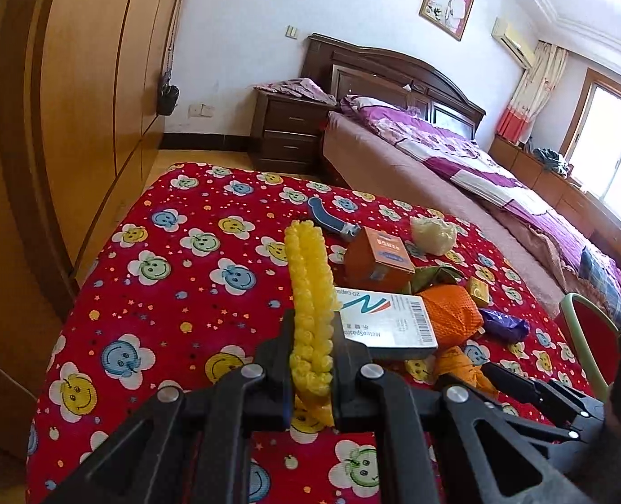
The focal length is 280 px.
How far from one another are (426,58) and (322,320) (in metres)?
2.617

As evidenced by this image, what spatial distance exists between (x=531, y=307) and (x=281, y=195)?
0.393 metres

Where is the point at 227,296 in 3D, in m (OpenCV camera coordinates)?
(-0.065, 0.035, 0.209)

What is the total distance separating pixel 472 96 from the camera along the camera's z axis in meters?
2.205

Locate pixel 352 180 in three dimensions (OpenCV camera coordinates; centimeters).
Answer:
(21.9, -37.9, 141.6)

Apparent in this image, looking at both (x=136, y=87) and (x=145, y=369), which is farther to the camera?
(x=136, y=87)

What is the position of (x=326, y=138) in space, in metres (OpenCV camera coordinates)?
(0.098, -0.708, 1.629)

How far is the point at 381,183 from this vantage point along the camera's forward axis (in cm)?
120.5

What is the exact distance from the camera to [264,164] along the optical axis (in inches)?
66.37

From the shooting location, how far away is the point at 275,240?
0.280 metres

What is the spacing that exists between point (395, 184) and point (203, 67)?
4.683 ft

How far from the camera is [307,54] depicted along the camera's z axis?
156.8 centimetres

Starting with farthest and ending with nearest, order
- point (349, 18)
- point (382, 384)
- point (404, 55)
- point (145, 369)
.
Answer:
point (404, 55)
point (349, 18)
point (145, 369)
point (382, 384)

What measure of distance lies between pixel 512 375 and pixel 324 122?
1.744 m

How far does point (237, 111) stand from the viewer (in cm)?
170.0

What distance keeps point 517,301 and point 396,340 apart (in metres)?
0.265

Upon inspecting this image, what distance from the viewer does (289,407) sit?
0.067 metres

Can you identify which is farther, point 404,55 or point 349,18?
point 404,55

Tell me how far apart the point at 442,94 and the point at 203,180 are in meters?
2.612

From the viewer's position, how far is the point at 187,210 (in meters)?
0.282

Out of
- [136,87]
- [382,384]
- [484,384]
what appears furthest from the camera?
[136,87]

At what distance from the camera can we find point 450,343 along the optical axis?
0.200 metres
